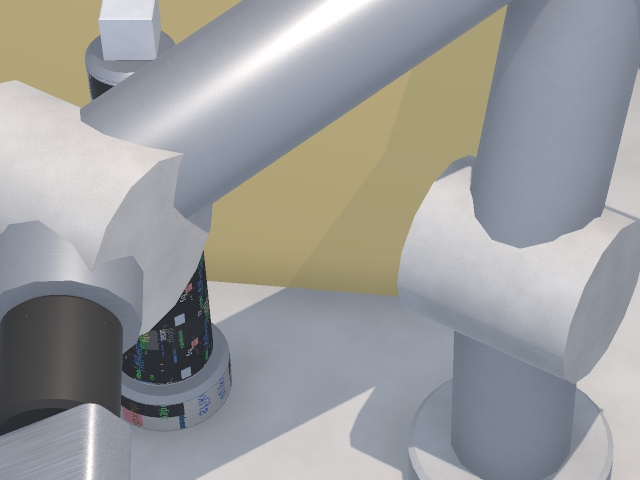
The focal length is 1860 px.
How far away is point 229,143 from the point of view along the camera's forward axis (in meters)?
0.908

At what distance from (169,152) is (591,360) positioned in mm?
310

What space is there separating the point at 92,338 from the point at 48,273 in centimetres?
3.7

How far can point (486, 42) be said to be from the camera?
3.800 ft

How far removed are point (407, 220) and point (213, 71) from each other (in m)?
0.391

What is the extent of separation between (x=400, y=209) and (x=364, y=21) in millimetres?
370

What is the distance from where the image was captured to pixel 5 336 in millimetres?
869

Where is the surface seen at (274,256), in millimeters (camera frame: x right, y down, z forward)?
(-32, 12, 1316)

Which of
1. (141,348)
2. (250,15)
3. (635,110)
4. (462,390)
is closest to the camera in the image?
(250,15)

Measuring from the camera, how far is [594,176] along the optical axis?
101.4cm

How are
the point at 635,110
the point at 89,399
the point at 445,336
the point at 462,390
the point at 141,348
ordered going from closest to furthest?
the point at 89,399 → the point at 462,390 → the point at 141,348 → the point at 445,336 → the point at 635,110

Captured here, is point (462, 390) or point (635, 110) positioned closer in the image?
point (462, 390)

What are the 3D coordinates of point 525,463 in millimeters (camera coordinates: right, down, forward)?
(126, 137, 1143)

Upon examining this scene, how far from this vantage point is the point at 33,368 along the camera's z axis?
33.30 inches

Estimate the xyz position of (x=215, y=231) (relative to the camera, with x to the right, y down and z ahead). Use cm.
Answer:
(-7.3, -0.6, 130.7)

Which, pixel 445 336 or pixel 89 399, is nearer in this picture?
pixel 89 399

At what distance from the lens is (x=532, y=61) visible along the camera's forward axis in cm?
98.3

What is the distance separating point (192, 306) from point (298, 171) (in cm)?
13.2

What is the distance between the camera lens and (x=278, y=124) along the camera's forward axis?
91.4 centimetres

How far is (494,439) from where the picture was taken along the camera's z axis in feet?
3.710

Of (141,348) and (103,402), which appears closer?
(103,402)

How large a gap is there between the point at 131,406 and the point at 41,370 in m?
0.388

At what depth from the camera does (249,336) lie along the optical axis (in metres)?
1.303
